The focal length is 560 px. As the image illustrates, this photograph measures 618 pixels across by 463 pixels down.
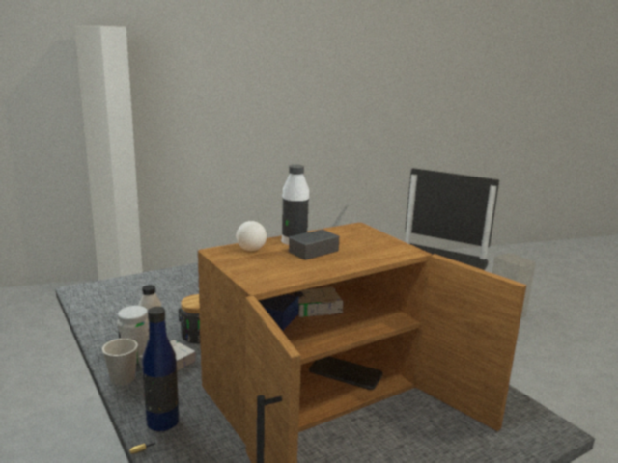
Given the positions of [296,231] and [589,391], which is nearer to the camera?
[296,231]

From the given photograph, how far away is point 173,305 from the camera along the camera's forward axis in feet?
4.902

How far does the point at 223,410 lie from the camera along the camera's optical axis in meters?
1.063

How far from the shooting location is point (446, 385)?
1112mm

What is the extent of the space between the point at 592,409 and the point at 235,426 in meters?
1.921

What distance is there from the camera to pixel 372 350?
127.6 centimetres

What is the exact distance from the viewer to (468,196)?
104.50 inches

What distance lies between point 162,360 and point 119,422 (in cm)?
17.3

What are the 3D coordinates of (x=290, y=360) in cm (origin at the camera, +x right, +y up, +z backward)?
(-2.4, -16.6, -71.8)

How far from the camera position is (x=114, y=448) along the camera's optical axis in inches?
80.03

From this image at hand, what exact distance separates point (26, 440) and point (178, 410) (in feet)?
4.479

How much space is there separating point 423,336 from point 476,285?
0.576ft

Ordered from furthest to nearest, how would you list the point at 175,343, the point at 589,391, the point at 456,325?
the point at 589,391 → the point at 175,343 → the point at 456,325

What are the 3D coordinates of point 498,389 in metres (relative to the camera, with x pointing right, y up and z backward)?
(0.349, -0.290, -1.026)

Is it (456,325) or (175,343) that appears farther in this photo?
(175,343)

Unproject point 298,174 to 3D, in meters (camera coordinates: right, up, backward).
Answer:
(-0.019, 0.110, -1.066)

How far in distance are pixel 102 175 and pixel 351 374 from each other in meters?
1.988

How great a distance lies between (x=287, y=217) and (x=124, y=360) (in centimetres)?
43.7

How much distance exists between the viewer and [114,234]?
270.5cm

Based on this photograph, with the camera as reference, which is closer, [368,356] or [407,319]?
[407,319]

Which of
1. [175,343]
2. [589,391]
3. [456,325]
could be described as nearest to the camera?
[456,325]

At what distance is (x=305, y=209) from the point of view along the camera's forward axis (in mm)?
1087

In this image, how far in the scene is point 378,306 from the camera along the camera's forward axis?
3.887 ft
